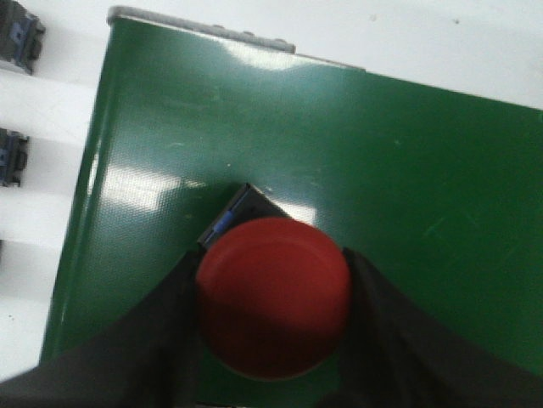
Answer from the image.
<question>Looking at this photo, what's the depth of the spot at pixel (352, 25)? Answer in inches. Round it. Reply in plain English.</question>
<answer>The spot at pixel (352, 25) is at a depth of 10 in.</answer>
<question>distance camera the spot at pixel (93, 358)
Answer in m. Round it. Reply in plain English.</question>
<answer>The camera sees the spot at pixel (93, 358) at a depth of 0.07 m.</answer>
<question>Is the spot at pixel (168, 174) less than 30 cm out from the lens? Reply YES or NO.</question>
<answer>YES</answer>
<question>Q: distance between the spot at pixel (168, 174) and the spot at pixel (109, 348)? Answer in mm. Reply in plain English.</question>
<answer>The spot at pixel (109, 348) lies at a distance from the spot at pixel (168, 174) of about 108 mm.</answer>
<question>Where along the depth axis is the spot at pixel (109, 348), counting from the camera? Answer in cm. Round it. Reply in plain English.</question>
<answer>Relative to the camera, the spot at pixel (109, 348) sits at a depth of 7 cm.</answer>
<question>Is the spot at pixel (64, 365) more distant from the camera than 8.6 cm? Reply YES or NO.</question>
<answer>NO</answer>
